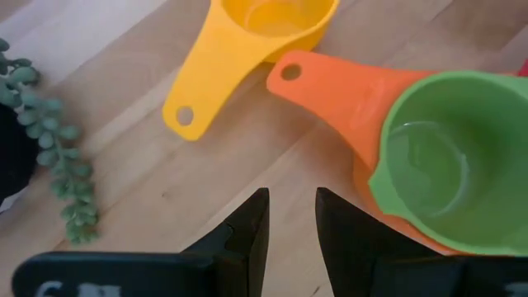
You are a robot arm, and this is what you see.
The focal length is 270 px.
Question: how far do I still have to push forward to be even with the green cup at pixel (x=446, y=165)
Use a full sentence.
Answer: The approach-axis offset between the TCP and the green cup at pixel (x=446, y=165) is 5cm.

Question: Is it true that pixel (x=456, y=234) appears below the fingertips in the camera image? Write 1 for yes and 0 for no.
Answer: 1.

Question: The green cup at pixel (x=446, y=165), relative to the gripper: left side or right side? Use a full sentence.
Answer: The green cup at pixel (x=446, y=165) lies to the gripper's right.

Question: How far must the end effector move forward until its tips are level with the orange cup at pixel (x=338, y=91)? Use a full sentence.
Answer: Along the tool axis, the orange cup at pixel (x=338, y=91) sits beyond the tool tip by 3cm.

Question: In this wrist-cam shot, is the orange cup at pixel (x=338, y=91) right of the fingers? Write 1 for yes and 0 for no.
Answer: 1

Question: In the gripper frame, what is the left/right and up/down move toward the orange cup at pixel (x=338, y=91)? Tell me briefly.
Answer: It's 2cm right and 4cm up in the gripper's frame.

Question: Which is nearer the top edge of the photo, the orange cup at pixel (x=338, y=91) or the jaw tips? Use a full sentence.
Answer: The orange cup at pixel (x=338, y=91) is closer to the top edge than the jaw tips.

